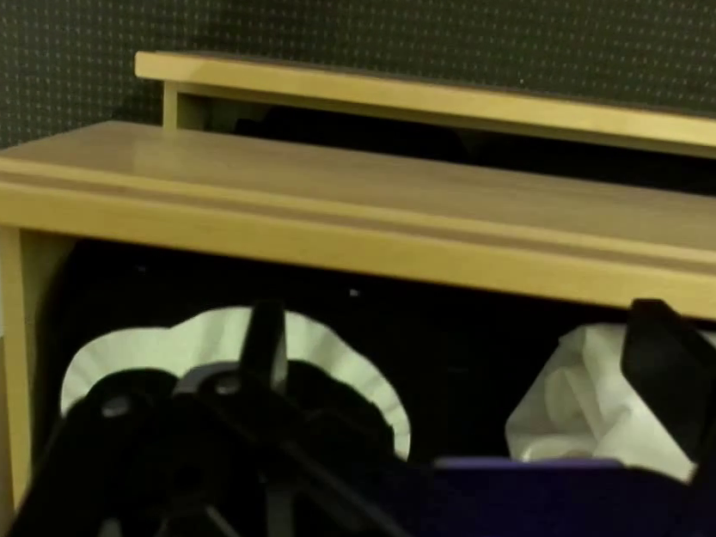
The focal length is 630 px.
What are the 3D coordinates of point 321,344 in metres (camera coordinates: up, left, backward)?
(-0.039, 0.019, -0.323)

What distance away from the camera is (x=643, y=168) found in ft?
1.708

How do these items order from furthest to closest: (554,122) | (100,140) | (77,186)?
(554,122) → (100,140) → (77,186)

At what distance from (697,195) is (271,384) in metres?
0.450

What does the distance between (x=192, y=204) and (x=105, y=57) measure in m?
1.068

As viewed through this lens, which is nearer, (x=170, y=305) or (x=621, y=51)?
(x=170, y=305)

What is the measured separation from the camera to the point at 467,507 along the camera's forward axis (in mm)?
78

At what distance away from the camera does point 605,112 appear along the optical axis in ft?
1.618

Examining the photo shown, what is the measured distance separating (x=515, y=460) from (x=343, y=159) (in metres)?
0.214

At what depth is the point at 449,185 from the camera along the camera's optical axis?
0.375 metres

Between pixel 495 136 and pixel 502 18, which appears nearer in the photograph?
pixel 495 136

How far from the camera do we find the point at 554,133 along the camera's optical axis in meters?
0.519

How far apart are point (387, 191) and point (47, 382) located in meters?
0.207

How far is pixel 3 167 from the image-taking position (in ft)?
0.915

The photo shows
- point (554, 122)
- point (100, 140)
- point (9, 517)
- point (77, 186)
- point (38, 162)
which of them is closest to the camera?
point (77, 186)

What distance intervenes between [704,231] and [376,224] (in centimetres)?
19.3

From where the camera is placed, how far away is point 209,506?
115 mm

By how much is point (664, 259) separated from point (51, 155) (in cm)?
29.6

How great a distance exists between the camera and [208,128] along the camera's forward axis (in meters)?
0.571

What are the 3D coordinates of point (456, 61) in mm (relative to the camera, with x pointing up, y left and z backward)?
(386, -183, -1176)

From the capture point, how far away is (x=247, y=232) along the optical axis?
0.263 metres

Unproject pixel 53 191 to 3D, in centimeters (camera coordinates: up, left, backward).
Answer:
(3.2, 12.7, -25.9)

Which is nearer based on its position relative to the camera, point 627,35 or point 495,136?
point 495,136
